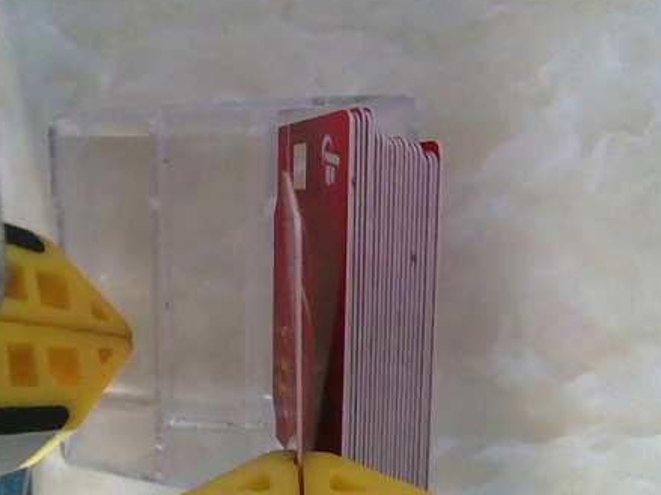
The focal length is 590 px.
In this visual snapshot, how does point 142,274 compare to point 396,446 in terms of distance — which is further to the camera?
point 142,274

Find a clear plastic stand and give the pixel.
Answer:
[188,286]

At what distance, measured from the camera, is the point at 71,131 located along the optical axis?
0.21 m

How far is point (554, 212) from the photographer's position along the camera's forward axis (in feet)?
0.63

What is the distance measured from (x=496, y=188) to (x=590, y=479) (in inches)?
3.99

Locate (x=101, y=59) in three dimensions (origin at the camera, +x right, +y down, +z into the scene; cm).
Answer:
(-8.0, -6.6, 20.3)

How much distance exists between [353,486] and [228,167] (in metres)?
0.14

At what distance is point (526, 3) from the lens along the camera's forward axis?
0.616 ft

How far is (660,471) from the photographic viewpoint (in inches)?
7.72

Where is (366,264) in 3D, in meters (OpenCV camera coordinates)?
(0.007, 0.003, 0.118)

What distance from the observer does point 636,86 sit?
0.19 meters

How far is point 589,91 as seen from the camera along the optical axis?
18.8 centimetres

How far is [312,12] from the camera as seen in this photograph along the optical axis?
0.20 metres

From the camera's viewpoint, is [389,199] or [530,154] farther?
[530,154]

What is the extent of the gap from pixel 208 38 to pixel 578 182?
0.13 meters

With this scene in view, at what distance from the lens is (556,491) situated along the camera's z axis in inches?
7.88

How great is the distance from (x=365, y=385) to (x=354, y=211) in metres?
0.04

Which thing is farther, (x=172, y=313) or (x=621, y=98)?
(x=172, y=313)
